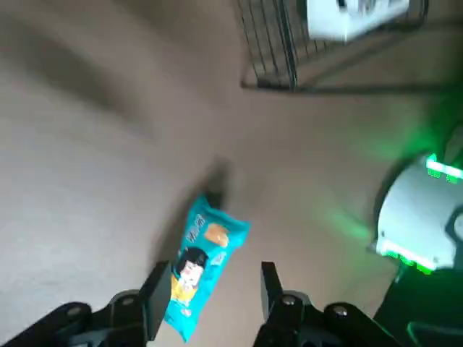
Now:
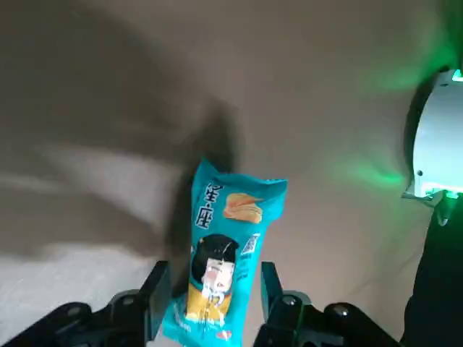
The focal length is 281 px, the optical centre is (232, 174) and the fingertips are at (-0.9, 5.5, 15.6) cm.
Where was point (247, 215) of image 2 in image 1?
[219, 239]
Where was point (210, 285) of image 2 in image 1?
[185, 278]
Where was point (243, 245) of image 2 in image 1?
[212, 258]
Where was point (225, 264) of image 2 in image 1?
[197, 267]
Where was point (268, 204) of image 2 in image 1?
[233, 236]
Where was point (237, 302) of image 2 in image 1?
[201, 293]
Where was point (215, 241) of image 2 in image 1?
[195, 251]
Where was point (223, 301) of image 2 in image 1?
[191, 290]
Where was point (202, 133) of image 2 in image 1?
[205, 178]
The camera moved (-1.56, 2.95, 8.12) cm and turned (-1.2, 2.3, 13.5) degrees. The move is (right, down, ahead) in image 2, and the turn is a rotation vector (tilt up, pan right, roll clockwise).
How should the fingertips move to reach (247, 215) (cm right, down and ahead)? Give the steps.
In image 1: (219, 239)
Lens distortion: small
Corrected for the turn = (219, 239) rotated by (1.2, -2.3, -13.5) degrees = (223, 236)
Parallax in x = 223 - 247 = -24 px
Pixels from centre = 223 - 232 = -9 px
Depth = (focal length * move right - pixels from centre * move ahead) / parallax = (281 * (-1.56) - (-9) * 8.12) / (-24) = (-438.36 - (-73.08)) / (-24) = -365.28 / (-24) = 15.2 cm
Right of the camera = (x - centre x) * depth / focal length = (247 - 232) * 15.2 / 281 = 0.8 cm
Down from the camera = (y - centre y) * depth / focal length = (215 - 174) * 15.2 / 281 = 2.2 cm
From the fingertips = (right, down, depth) - fingertips = (0.8, 2.2, 15.2) - (-0.9, 5.5, 15.6) = (1.7, -3.3, -0.4) cm
Between the fingers? no
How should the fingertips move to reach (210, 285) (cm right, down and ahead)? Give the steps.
In image 1: (185, 278)
Lens distortion: small
Corrected for the turn = (185, 278) rotated by (1.2, -2.3, -13.5) degrees = (199, 281)
Parallax in x = 199 - 210 = -11 px
Pixels from centre = 199 - 232 = -33 px
Depth = (focal length * move right - pixels from centre * move ahead) / parallax = (281 * (-1.56) - (-33) * 8.12) / (-11) = (-438.36 - (-267.96)) / (-11) = -170.4 / (-11) = 15.5 cm
Right of the camera = (x - centre x) * depth / focal length = (210 - 232) * 15.5 / 281 = -1.2 cm
Down from the camera = (y - centre y) * depth / focal length = (285 - 174) * 15.5 / 281 = 6.1 cm
From the fingertips = (right, down, depth) - fingertips = (-1.2, 6.1, 15.5) - (-0.9, 5.5, 15.6) = (-0.3, 0.6, -0.1) cm
Between the fingers? yes
